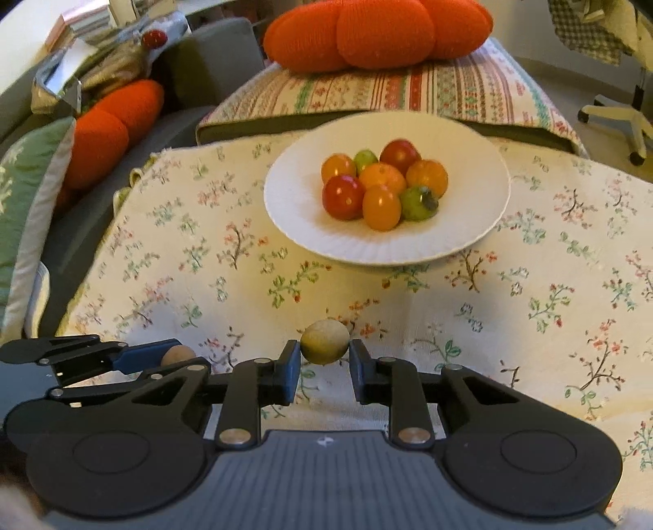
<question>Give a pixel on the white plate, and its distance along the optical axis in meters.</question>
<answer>293,228, 0.223 m</answer>
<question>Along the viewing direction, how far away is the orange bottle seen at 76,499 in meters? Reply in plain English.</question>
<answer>This photo doesn't show any orange bottle.</answer>
